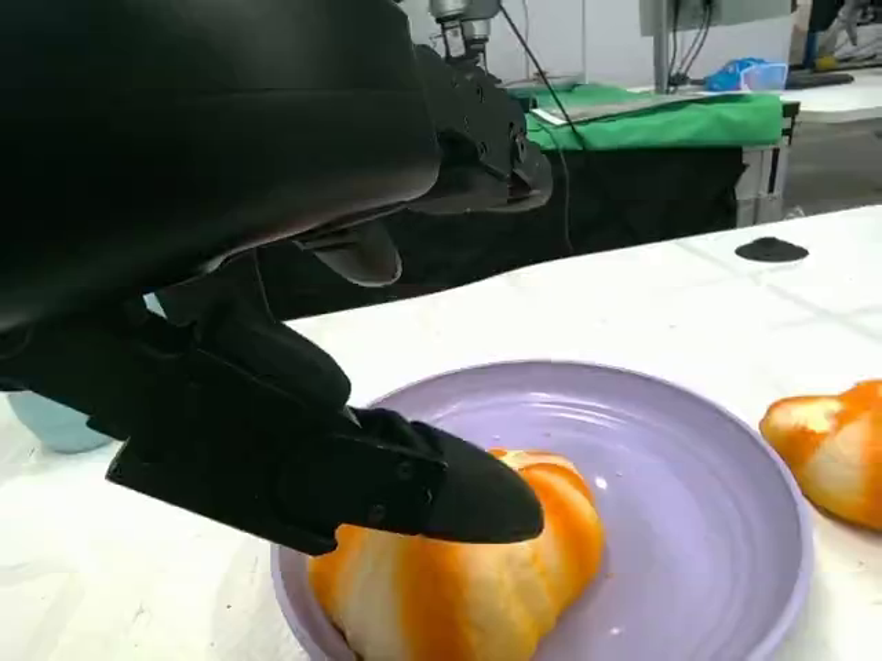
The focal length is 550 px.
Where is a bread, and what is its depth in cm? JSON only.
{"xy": [467, 577], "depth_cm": 15.3}
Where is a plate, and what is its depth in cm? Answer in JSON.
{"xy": [688, 456], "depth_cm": 24.0}
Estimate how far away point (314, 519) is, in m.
0.10
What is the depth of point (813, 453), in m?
0.21
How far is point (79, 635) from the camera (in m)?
0.21
